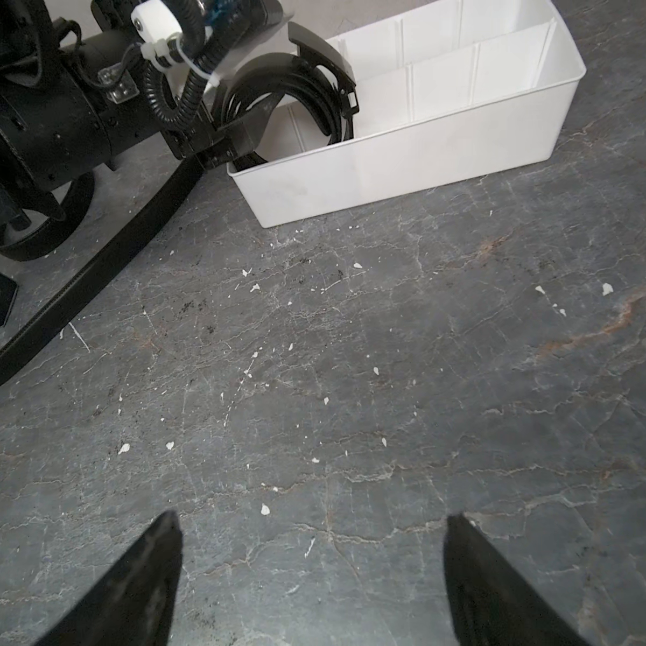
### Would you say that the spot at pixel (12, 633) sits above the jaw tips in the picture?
no

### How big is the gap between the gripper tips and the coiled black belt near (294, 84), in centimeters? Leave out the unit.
31

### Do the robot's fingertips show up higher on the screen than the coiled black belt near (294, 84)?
no

